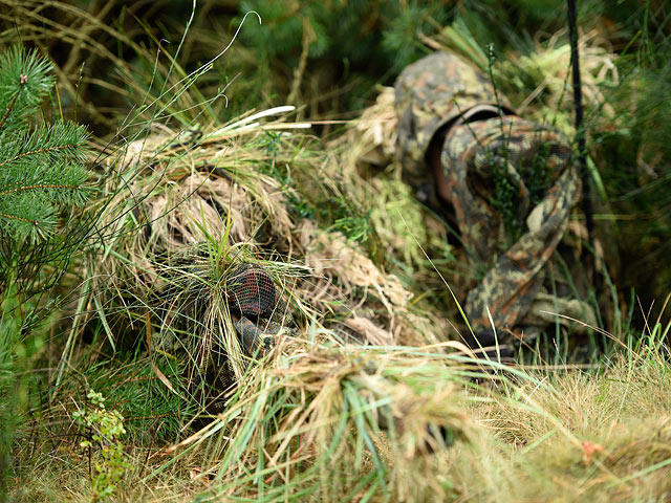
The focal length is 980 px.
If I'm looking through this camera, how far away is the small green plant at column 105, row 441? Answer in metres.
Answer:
1.54 metres.
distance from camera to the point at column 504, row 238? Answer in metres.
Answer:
2.01 metres.
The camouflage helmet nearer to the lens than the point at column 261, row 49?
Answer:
Yes.
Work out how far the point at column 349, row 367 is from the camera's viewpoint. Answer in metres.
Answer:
1.32 metres.
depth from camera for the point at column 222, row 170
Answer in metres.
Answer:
1.94 metres.
